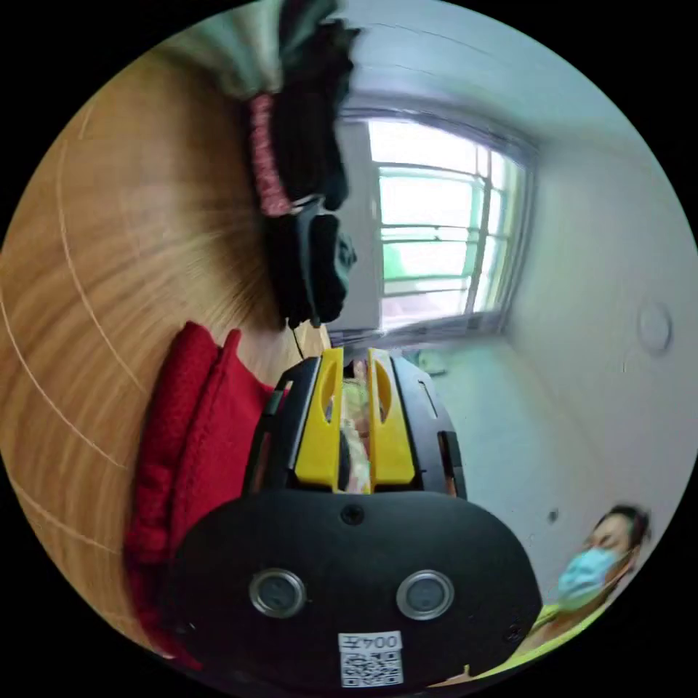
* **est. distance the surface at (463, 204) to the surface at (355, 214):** 5.3 feet
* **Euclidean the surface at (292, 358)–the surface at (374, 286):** 7.9 feet
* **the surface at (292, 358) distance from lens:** 2.5 feet
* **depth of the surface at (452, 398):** 8.8 feet
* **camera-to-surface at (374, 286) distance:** 9.4 feet
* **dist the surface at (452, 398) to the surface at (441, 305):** 5.3 feet
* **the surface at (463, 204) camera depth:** 7.2 feet
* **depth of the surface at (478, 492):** 5.7 feet
